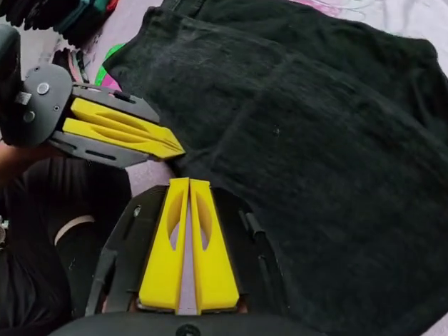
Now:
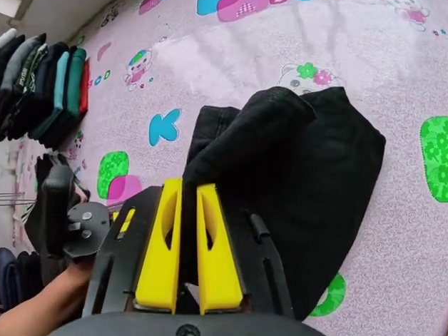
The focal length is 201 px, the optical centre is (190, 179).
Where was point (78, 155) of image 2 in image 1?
[93, 50]
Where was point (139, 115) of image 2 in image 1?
hidden
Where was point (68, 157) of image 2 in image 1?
[85, 53]
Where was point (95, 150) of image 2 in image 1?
[108, 43]
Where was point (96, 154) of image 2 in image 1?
[107, 47]
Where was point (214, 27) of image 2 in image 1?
out of view
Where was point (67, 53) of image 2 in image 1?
out of view
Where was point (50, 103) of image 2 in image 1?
out of view
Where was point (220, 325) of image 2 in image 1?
on the gripper
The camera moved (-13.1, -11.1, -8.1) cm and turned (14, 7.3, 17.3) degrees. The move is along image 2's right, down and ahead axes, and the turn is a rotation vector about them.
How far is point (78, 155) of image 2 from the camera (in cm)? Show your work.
In image 1: (93, 50)
Lens distortion: too large to triangulate
Depth by eye ≈ 81.9 cm
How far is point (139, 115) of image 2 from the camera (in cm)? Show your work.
In image 1: hidden, so can't triangulate
Depth by eye ≈ 62.1 cm
